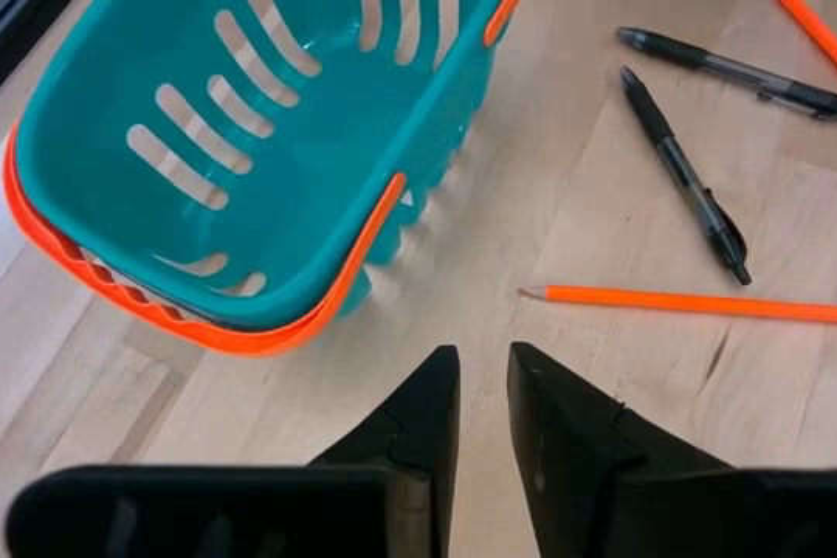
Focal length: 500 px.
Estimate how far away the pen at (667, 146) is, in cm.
27.9
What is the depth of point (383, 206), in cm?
17.6
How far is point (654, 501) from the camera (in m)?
0.05
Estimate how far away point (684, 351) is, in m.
0.24
